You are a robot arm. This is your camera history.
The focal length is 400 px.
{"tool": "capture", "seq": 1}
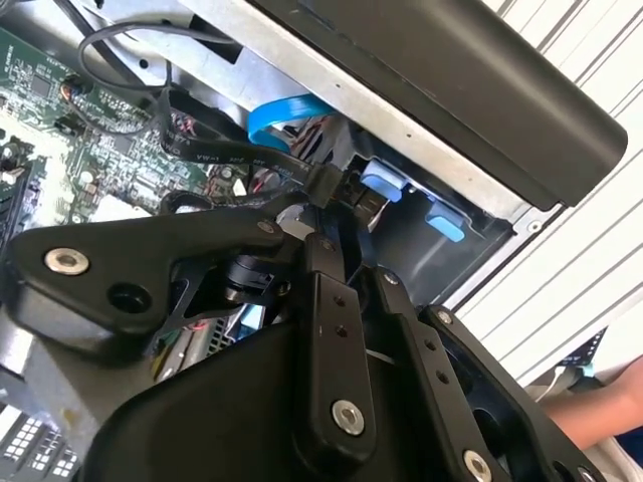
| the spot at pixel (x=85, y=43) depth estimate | 18.0 cm |
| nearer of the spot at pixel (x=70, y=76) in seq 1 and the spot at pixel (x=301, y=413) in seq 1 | the spot at pixel (x=301, y=413) in seq 1 |
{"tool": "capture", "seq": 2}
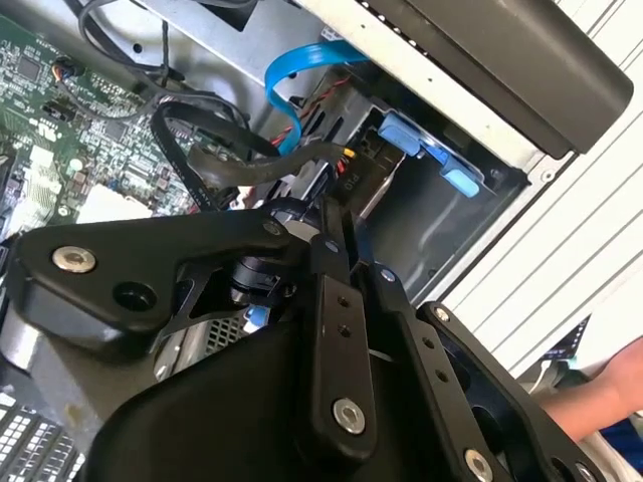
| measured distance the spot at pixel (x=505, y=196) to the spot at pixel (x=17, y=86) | 30.3 cm |
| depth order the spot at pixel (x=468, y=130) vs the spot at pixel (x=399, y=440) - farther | the spot at pixel (x=468, y=130) |
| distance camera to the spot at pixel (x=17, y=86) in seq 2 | 25.8 cm |
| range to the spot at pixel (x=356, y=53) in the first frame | 11.8 cm |
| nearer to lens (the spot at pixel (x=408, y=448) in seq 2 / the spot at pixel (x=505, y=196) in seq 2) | the spot at pixel (x=408, y=448) in seq 2 |
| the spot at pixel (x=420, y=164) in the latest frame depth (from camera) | 24.9 cm |
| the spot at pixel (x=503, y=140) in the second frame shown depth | 14.5 cm |
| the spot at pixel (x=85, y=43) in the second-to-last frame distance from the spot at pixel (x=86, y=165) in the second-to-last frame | 13.2 cm |
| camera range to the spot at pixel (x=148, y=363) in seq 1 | 6.8 cm |
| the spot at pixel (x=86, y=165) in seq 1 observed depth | 29.0 cm |
